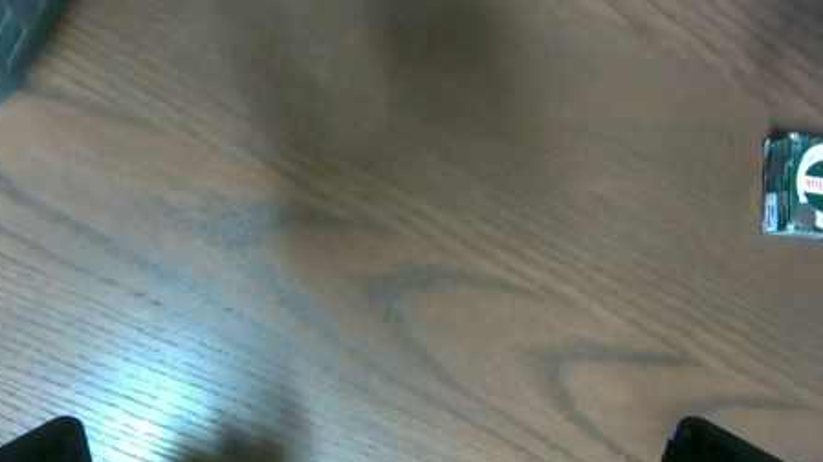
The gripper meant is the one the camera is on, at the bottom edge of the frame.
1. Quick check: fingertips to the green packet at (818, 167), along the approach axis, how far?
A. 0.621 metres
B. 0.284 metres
B. 0.284 metres
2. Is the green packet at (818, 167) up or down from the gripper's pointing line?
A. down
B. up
A. down
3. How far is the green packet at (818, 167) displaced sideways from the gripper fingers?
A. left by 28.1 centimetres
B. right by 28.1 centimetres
B. right by 28.1 centimetres
